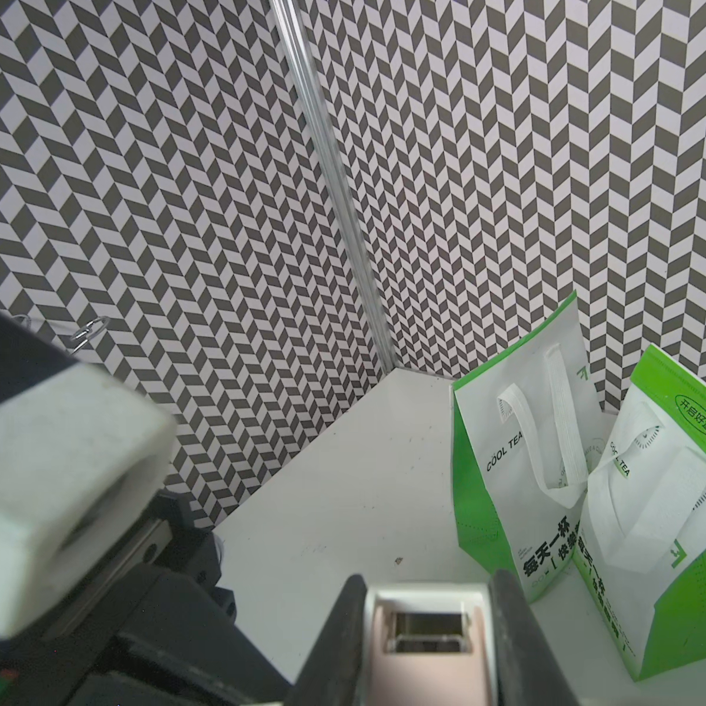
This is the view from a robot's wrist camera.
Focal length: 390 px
1. how far from the small pinkish-white stapler at (x=428, y=636) are the gripper tips right now
Give it in m.
0.014
